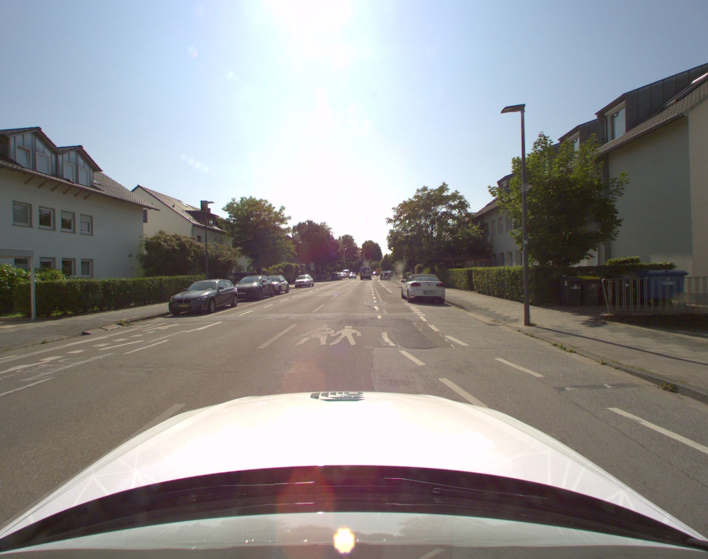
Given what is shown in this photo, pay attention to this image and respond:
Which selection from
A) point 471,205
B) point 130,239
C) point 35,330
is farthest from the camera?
point 471,205

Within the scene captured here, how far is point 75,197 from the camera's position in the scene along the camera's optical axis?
60.3 feet

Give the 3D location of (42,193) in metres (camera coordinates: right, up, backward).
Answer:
(-17.00, 4.60, -16.35)

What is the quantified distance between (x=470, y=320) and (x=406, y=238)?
81.1ft

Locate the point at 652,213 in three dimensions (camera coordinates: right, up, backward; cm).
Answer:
(1183, 265, -1374)

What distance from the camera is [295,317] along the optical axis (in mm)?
10781

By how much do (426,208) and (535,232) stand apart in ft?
67.3

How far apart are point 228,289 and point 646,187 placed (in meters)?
18.5

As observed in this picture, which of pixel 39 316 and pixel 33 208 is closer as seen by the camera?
pixel 39 316

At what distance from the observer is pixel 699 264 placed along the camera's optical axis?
12216mm

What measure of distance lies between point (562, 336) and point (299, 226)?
63.7m

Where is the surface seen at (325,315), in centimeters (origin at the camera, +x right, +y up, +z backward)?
(-103, -121, -1105)

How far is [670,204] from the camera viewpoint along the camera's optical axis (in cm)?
1296

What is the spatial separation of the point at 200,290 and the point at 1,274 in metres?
8.10

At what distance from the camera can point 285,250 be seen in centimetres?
3787

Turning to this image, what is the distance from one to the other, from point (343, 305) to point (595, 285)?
363 inches

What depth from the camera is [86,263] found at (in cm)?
1958

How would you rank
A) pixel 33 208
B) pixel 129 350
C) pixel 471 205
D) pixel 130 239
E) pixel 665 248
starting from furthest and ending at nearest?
1. pixel 471 205
2. pixel 130 239
3. pixel 33 208
4. pixel 665 248
5. pixel 129 350

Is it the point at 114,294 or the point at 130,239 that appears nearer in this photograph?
the point at 114,294

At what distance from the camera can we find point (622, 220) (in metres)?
15.3

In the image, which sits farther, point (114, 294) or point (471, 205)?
point (471, 205)

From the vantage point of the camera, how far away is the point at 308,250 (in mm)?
63461

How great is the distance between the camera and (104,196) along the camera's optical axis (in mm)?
19631
